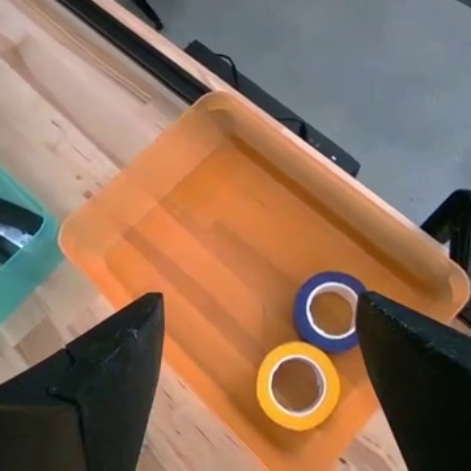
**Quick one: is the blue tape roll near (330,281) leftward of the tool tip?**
nope

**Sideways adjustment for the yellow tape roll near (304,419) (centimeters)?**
right by 4.5

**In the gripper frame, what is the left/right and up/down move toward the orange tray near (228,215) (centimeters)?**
left by 0.9, then down by 6.3

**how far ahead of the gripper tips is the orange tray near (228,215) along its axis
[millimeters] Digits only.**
275

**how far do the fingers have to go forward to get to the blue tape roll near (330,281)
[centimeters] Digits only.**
20.9

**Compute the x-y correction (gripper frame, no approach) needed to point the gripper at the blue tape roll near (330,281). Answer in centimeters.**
right by 7.2, then down by 9.7

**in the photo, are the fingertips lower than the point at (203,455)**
nope

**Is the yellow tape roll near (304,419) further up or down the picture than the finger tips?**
down

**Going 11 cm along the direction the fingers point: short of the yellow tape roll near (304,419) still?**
yep

